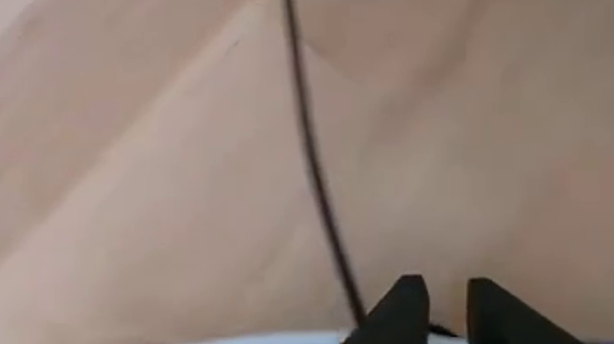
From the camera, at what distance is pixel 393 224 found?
13.7 centimetres

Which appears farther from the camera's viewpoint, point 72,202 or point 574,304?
point 72,202

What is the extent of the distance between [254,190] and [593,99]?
0.089 metres

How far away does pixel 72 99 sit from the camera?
6.11 inches

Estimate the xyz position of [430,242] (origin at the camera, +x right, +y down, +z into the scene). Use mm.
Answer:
(30, 17, 134)

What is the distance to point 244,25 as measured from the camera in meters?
0.153

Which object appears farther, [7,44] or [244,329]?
[7,44]

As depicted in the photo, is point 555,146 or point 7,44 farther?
point 7,44

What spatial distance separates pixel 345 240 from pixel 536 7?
7.8 cm

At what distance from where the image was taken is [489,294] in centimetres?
9.2

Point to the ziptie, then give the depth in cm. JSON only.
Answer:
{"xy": [308, 136], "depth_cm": 14.4}

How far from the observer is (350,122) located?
143 mm

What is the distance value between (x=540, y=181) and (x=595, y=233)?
19 millimetres

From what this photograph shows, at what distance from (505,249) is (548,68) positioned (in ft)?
0.158

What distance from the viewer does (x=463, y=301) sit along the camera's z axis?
130 mm

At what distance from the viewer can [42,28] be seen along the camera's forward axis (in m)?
0.160

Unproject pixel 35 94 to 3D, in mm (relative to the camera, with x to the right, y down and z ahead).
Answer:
(-68, -19, 157)

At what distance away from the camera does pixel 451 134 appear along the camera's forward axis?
139 mm
